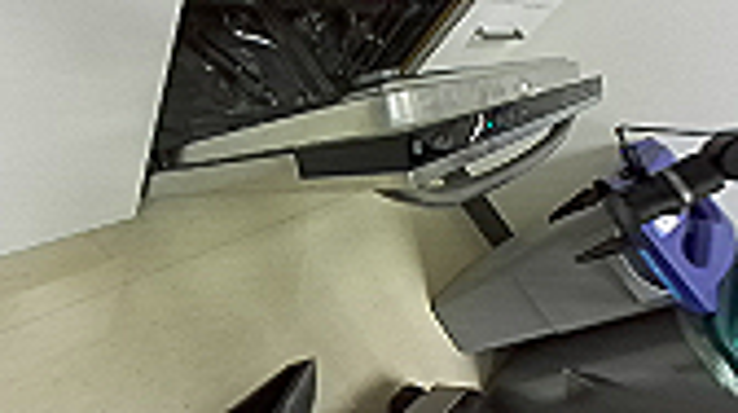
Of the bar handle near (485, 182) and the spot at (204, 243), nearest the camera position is the bar handle near (485, 182).
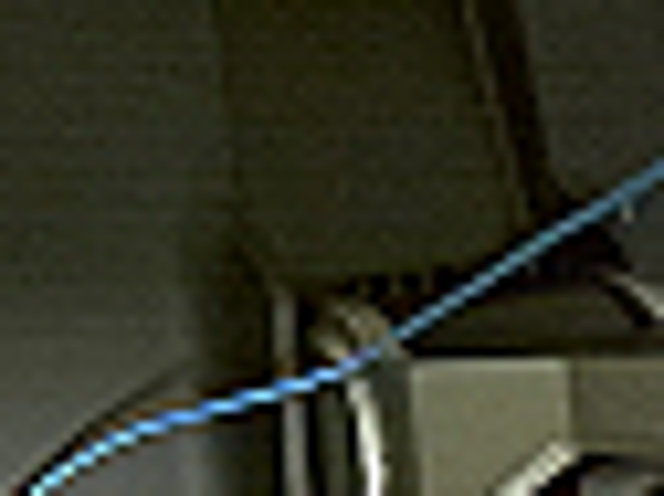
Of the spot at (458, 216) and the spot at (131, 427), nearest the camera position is the spot at (131, 427).
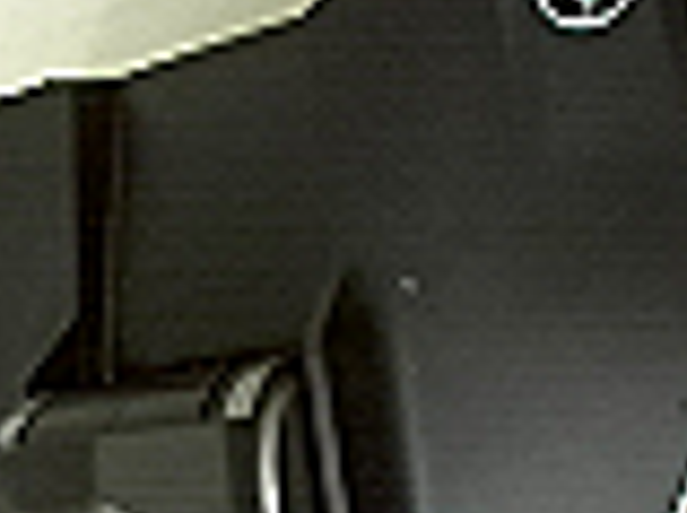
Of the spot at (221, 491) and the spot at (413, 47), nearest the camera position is the spot at (221, 491).
